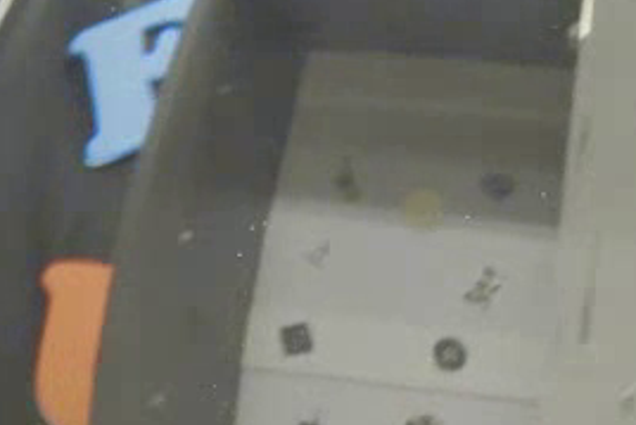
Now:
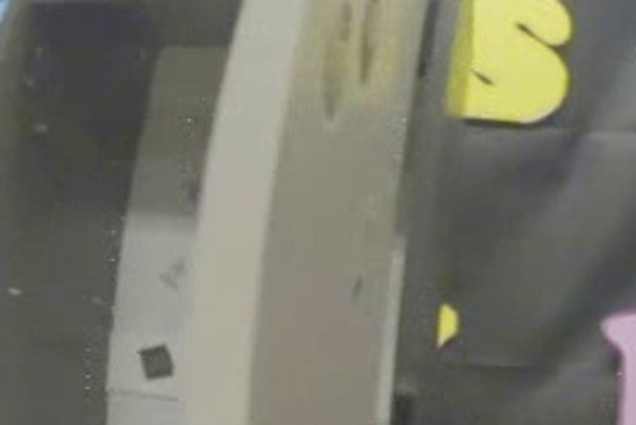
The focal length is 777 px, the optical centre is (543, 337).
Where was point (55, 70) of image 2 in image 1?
[244, 39]
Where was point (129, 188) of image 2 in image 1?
[277, 174]
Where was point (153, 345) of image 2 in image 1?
[294, 323]
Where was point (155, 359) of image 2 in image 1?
[295, 336]
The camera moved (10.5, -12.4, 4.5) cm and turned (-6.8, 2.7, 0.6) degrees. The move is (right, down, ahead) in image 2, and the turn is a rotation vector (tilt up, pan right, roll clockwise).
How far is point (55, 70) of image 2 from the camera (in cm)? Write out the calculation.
Same point in image 1: (244, 39)
Lens distortion: too large to triangulate
Depth ≈ 56.1 cm
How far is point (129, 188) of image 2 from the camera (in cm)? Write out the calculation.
Same point in image 1: (277, 174)
Lens distortion: too large to triangulate
Depth ≈ 76.3 cm
